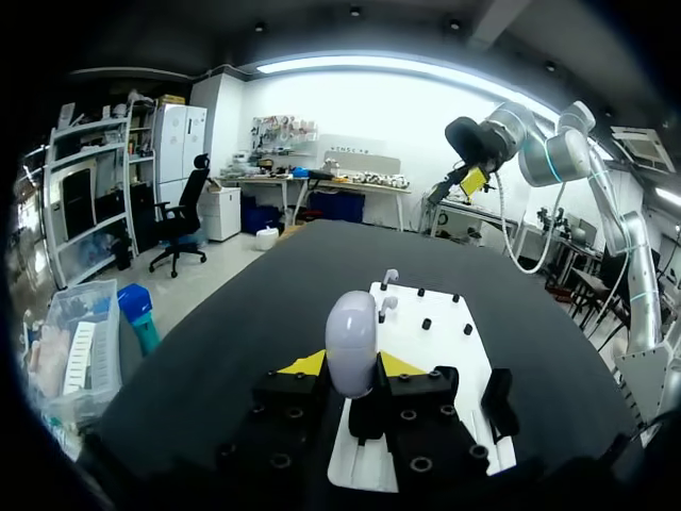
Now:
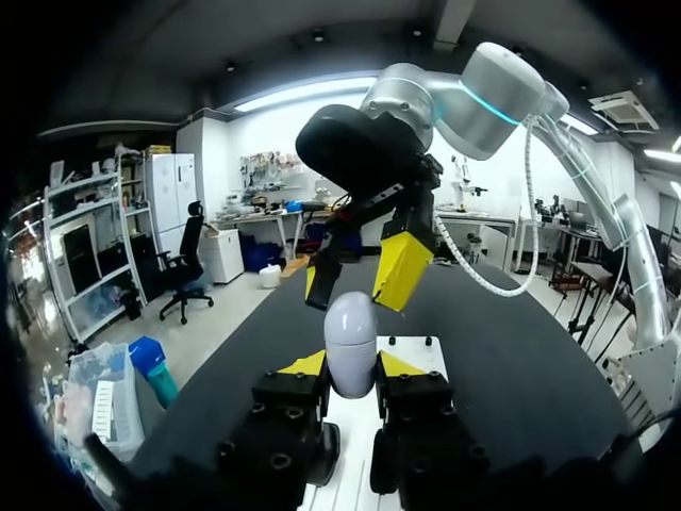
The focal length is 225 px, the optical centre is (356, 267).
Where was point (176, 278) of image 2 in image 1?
[171, 230]
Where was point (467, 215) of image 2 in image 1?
[472, 208]
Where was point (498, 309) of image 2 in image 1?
[511, 287]
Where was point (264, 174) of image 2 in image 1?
[275, 137]
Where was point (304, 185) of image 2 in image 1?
[314, 154]
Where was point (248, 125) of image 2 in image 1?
[267, 87]
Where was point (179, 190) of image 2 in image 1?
[187, 142]
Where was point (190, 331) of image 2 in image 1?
[180, 285]
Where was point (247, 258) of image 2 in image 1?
[245, 218]
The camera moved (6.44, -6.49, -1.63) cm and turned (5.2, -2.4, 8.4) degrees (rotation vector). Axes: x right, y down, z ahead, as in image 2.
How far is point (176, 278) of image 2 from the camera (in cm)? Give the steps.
In image 1: (171, 230)
Lens distortion: too large to triangulate
Estimated depth ≈ 174.3 cm
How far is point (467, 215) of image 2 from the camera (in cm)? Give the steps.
In image 1: (472, 208)
Lens distortion: too large to triangulate
Estimated depth ≈ 207.8 cm
